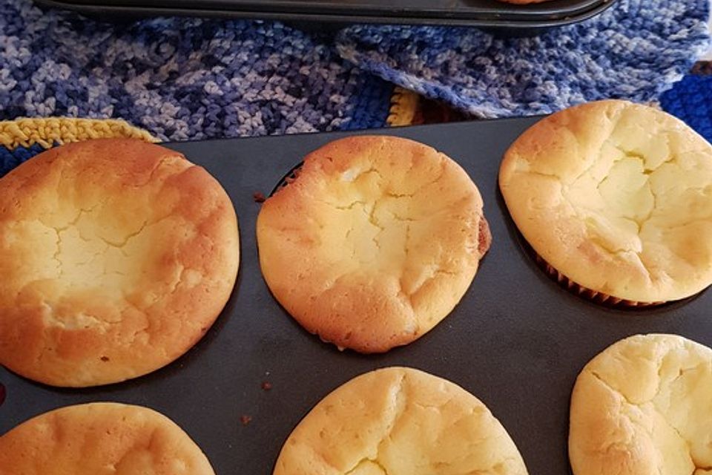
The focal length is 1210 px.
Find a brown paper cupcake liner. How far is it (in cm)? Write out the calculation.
Position in the image: (585, 290)
Opposite edges: (529, 249), (662, 303)
Span in pixels = √((662 − 529)² + (303 − 249)²) = 144 px
Physical span ≈ 4.6 cm
Depth = focal length × physical span ÷ span in pixels = 1210 × 4.6 ÷ 144 = 38.7 cm
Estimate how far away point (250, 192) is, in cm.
39.7
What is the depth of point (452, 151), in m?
0.41
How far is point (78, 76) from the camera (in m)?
0.45
